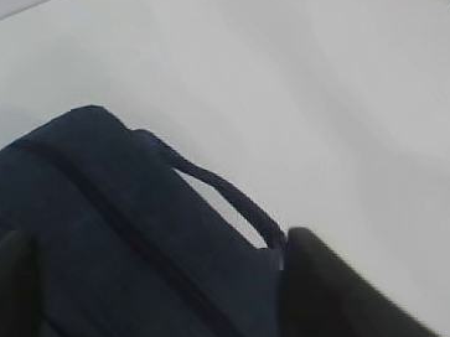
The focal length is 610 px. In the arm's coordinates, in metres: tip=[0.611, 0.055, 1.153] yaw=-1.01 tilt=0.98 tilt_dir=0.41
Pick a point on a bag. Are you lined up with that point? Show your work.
Bag: pixel (127, 280)
Spot straight below the gripper: below the image
Offset right in the image ~ 0.033 m
Offset up in the image ~ 0.074 m
Image right, in the arm's axes = (cos(yaw), sin(yaw)) = (cos(-1.01), sin(-1.01)) = (0.532, -0.847)
Image up, in the arm's axes = (-sin(yaw), cos(yaw)) = (0.847, 0.532)
Move = offset right * image right + offset up * image up = 0.033 * (0.532, -0.847) + 0.074 * (0.847, 0.532) = (0.080, 0.011) m
Goal = tip + move = (0.611, 0.055) + (0.080, 0.011) = (0.691, 0.066) m
Length of the move = sqrt(0.080**2 + 0.011**2) = 0.081 m
Lined up (within 0.02 m)? 0.081 >= 0.02, so no
